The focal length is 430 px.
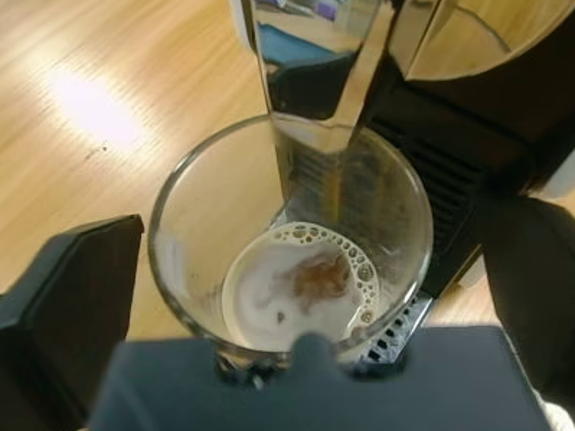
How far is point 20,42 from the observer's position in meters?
0.31

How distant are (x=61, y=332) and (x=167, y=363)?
3.7 centimetres

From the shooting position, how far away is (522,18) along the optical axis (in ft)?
0.24

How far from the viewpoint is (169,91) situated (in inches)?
11.17

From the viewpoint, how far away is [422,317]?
17.8 cm

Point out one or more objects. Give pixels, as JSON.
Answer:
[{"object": "glass", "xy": [311, 237]}]

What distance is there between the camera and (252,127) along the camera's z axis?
0.12m

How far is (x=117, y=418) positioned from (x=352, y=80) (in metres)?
0.06

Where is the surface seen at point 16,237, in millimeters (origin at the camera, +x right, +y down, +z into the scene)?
(-147, 12, 236)

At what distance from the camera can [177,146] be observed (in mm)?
262

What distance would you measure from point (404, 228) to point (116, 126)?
0.708 ft

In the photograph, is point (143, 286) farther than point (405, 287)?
Yes

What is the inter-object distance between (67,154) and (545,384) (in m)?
0.27

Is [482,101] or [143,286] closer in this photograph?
[482,101]

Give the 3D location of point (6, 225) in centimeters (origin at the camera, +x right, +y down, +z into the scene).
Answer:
(-15.4, 0.6, 24.0)

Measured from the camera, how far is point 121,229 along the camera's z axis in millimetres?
109

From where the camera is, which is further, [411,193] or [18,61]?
[18,61]

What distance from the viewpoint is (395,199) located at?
11.8 cm
